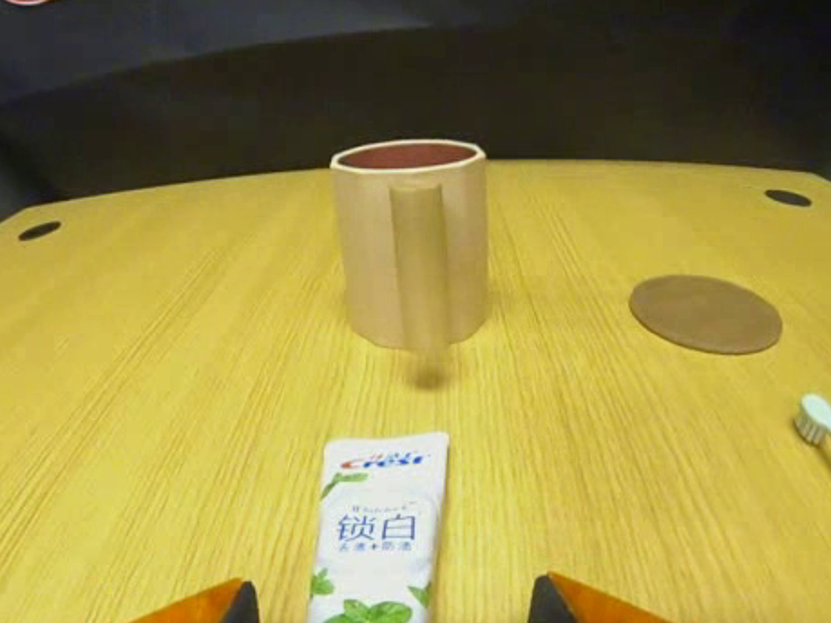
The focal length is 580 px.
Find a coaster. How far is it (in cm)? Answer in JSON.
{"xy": [703, 314], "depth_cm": 31.0}
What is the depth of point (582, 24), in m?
0.472
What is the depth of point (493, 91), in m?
0.542
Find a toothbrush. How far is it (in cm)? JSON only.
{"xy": [815, 417], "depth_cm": 19.9}
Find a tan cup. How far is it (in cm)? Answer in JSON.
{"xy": [413, 218], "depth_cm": 24.0}
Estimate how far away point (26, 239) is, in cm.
55.1
